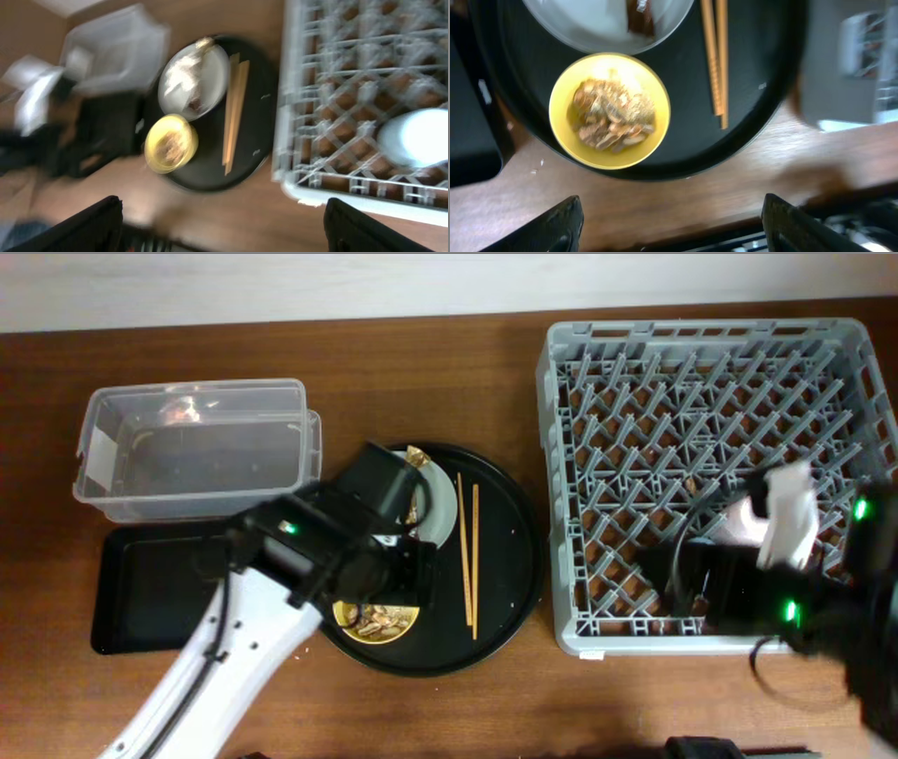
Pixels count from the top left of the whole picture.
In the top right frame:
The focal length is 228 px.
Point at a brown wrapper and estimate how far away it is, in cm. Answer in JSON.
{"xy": [640, 14], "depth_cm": 23.8}
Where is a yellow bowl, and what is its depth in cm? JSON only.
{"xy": [610, 110], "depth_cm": 26.1}
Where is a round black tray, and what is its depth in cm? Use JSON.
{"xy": [758, 119], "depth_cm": 30.5}
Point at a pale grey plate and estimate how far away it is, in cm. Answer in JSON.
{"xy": [591, 22], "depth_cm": 25.4}
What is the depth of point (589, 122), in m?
0.26
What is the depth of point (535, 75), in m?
0.26
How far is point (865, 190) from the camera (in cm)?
37.8
